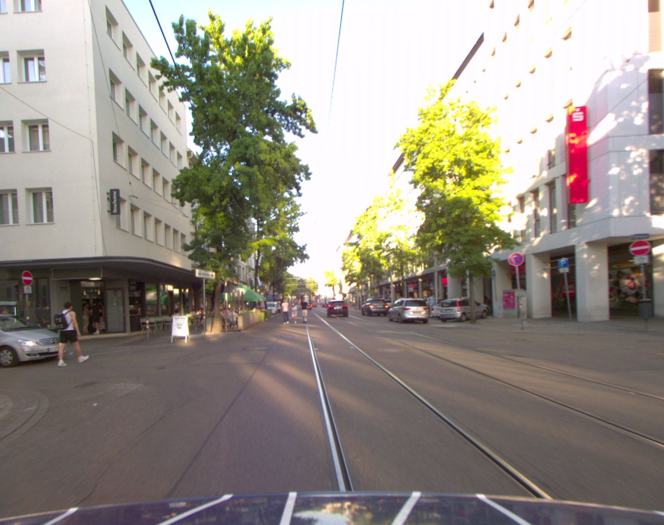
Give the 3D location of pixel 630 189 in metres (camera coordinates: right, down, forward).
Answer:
(12.62, -2.93, 17.77)

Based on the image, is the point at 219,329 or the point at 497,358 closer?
the point at 497,358

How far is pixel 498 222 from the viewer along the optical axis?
2317 cm

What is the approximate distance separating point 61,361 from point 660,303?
25.0m

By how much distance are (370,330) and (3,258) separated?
17919 mm

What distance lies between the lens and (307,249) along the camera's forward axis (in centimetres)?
5305

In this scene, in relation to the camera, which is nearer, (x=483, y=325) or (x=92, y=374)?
(x=92, y=374)

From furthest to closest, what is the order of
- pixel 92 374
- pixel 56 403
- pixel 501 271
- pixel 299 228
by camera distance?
pixel 299 228 > pixel 501 271 > pixel 92 374 > pixel 56 403

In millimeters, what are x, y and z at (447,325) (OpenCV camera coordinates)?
(6785, 3885, 22550)

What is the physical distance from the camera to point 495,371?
26.4 ft

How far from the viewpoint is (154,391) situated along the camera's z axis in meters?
6.69

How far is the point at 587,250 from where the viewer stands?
1892 centimetres

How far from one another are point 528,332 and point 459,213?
7392 mm

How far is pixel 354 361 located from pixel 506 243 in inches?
616

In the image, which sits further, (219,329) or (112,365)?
(219,329)

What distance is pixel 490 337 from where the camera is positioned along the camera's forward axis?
1477cm

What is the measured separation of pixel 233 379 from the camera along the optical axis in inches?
304

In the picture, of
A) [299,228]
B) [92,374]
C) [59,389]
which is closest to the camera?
[59,389]

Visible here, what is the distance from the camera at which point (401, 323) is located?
77.7 feet

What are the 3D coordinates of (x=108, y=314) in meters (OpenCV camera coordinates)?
(-11.75, 2.70, 17.74)

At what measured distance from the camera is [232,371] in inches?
340

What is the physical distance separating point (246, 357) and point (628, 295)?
68.3ft

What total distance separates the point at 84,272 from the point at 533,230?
2421cm
